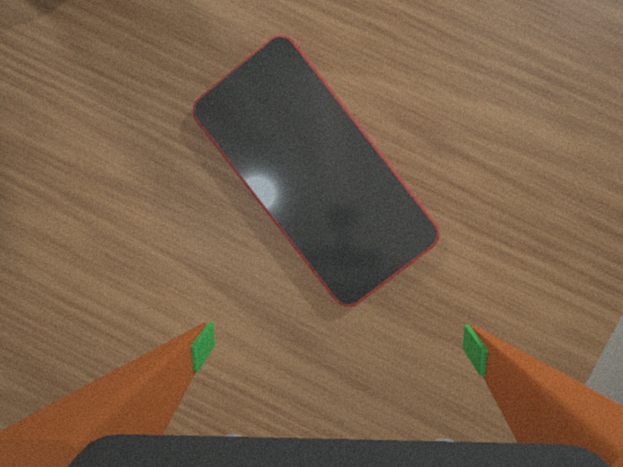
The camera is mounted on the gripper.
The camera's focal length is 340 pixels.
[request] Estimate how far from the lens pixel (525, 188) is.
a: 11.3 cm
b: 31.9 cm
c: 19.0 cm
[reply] c
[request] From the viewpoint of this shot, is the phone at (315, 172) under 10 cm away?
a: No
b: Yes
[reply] a
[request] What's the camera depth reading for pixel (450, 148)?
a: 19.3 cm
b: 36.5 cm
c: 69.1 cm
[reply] a
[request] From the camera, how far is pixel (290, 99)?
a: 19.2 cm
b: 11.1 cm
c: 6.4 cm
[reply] a
